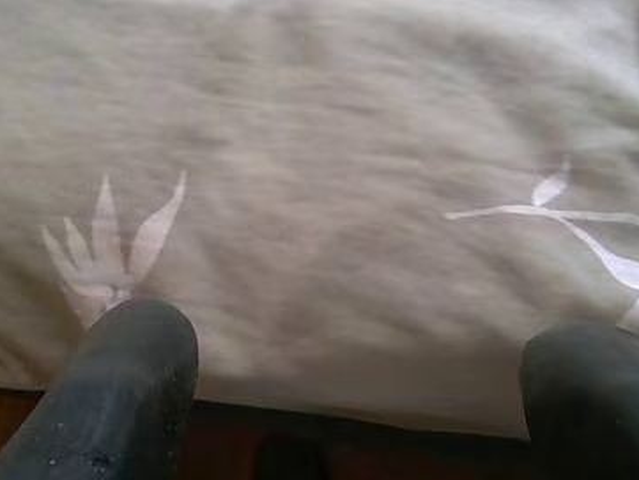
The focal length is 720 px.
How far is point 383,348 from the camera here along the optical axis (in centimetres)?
26.3

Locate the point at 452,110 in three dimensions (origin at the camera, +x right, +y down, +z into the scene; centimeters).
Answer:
(4.8, -4.7, 26.7)

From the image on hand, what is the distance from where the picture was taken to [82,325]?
26.3 centimetres

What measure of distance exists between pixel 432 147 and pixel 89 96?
0.126 m

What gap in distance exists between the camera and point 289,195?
26.0cm

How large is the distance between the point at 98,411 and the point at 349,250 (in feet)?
0.642

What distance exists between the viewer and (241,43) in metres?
0.268

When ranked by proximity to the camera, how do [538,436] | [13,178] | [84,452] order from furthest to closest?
[13,178] → [538,436] → [84,452]

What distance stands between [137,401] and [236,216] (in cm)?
19.2

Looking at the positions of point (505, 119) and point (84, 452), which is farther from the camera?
point (505, 119)

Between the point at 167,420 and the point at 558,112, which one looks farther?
the point at 558,112

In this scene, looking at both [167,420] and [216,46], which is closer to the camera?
[167,420]

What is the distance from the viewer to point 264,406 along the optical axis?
0.930ft

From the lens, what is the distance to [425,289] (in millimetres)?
259

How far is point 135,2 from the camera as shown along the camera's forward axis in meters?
0.267

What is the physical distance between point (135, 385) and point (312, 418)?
0.753ft

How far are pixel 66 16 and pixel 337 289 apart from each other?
0.140 metres

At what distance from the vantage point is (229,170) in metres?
0.261

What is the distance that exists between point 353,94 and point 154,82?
2.85 inches

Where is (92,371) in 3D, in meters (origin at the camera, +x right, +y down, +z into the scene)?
(-0.024, 0.014, 0.073)

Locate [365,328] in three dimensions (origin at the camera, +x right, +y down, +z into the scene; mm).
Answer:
(16, 33, 261)

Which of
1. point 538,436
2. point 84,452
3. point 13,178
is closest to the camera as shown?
point 84,452

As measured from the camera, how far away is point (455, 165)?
0.263m
